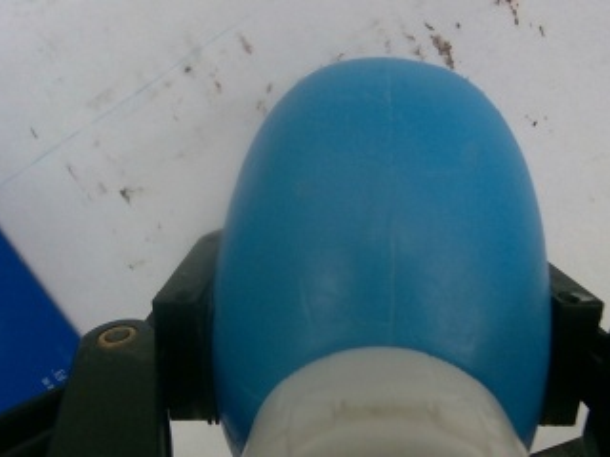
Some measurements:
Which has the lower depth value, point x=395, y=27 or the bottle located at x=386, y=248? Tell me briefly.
the bottle located at x=386, y=248

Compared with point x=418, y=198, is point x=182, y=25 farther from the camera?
Yep

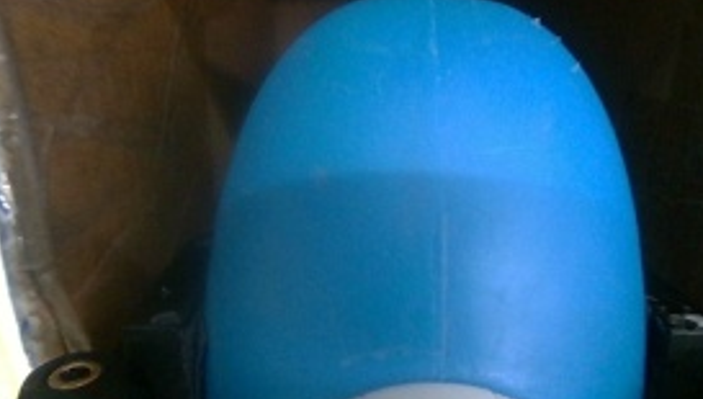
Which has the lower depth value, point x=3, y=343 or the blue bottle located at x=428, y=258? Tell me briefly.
the blue bottle located at x=428, y=258

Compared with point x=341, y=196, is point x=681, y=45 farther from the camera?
Yep

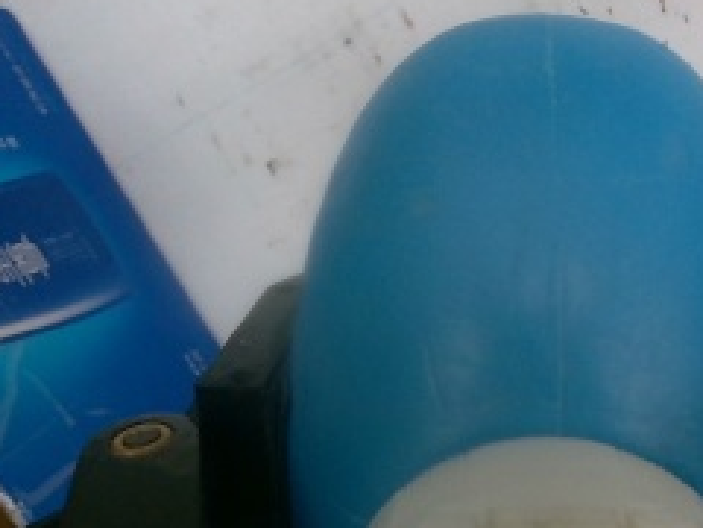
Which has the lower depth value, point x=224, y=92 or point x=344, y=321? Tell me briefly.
point x=344, y=321

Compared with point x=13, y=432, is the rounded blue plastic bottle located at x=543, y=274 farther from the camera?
Nope

